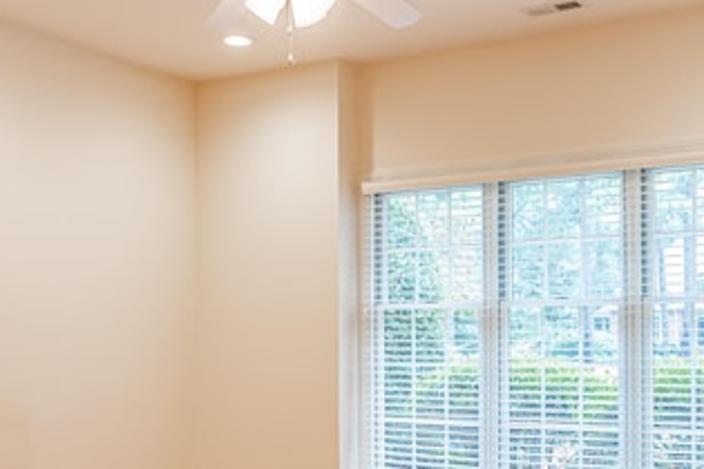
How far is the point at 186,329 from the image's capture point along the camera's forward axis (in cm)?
554

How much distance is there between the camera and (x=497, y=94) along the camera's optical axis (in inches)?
192

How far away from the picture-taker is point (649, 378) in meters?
4.28

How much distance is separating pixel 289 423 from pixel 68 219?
65.6 inches

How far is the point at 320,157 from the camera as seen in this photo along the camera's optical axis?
5.21 metres

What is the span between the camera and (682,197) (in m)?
4.29

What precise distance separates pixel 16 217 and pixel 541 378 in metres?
2.82

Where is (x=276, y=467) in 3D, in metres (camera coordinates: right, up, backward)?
(-0.45, -1.38, -5.17)

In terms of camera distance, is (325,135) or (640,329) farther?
(325,135)

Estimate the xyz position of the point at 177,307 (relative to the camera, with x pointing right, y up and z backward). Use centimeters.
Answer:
(-106, -45, -548)

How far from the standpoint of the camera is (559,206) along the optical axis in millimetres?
4632

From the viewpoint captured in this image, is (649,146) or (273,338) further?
(273,338)

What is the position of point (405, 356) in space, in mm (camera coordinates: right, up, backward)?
(309, -699, -5034)

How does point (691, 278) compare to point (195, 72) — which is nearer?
point (691, 278)

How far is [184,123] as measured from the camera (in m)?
5.67

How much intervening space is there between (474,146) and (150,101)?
1.96 m

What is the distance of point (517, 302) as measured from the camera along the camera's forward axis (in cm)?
469

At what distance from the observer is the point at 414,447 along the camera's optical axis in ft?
16.2

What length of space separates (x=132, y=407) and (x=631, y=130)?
10.3 ft

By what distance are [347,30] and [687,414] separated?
8.47 feet

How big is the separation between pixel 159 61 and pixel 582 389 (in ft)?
9.92
